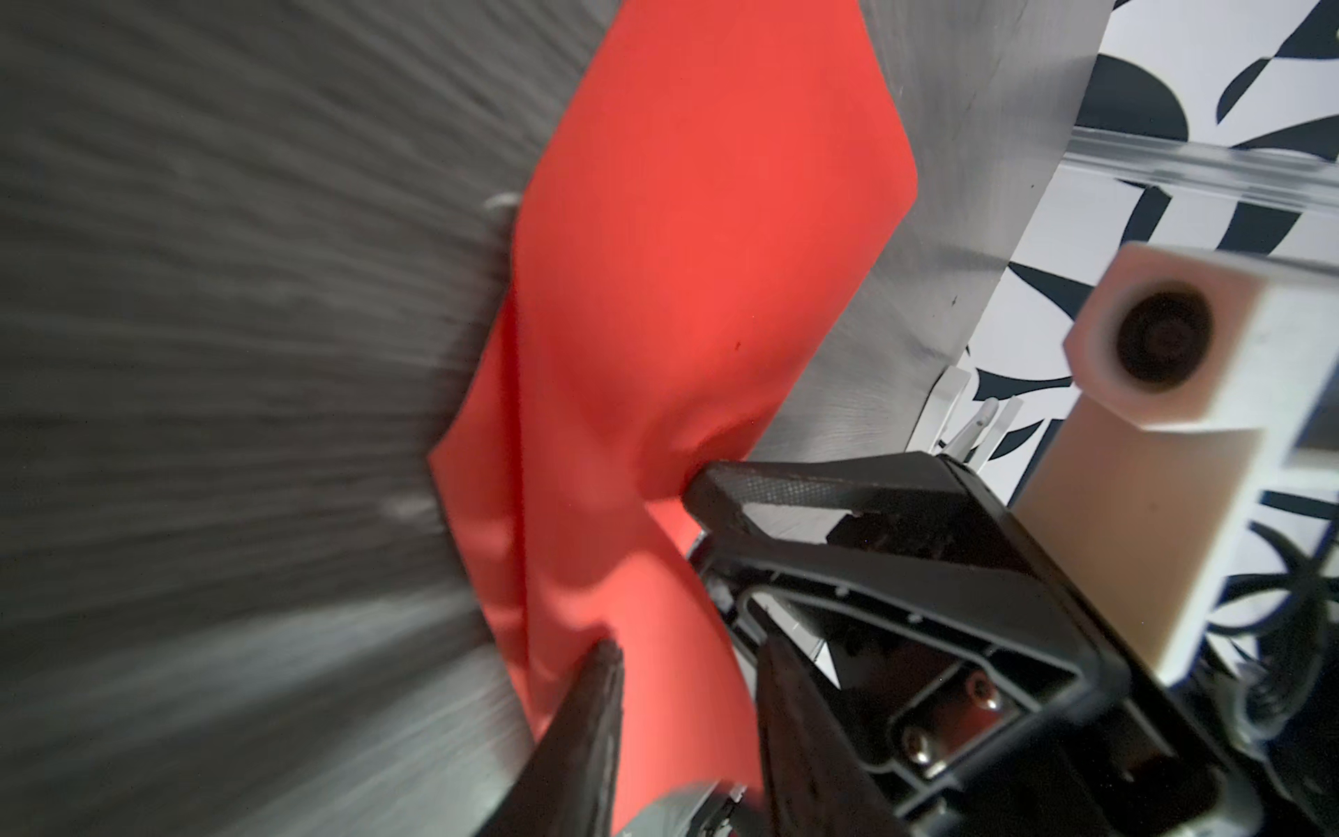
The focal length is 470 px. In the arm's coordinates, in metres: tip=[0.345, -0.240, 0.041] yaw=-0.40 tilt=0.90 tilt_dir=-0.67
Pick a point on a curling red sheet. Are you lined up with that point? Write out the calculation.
Curling red sheet: at (722, 190)
Where the gripper would land, going straight down: (664, 658)
Gap right in the picture ~ 0.036 m
Gap up in the picture ~ 0.075 m
Picture right, in the arm's axes = (cos(yaw), sin(yaw)) = (cos(-0.40), sin(-0.40)) = (0.921, -0.389)
Picture up, in the arm's axes = (-sin(yaw), cos(yaw)) = (0.389, 0.921)
Move = gap right * picture right + gap up * picture up = 0.036 * (0.921, -0.389) + 0.075 * (0.389, 0.921) = (0.062, 0.055) m
New position = tip + move = (0.345, -0.240) + (0.062, 0.055) = (0.407, -0.185) m
Distance to move = sqrt(0.062**2 + 0.055**2) = 0.083 m
Lined up (within 0.02 m)? 0.083 >= 0.02, so no
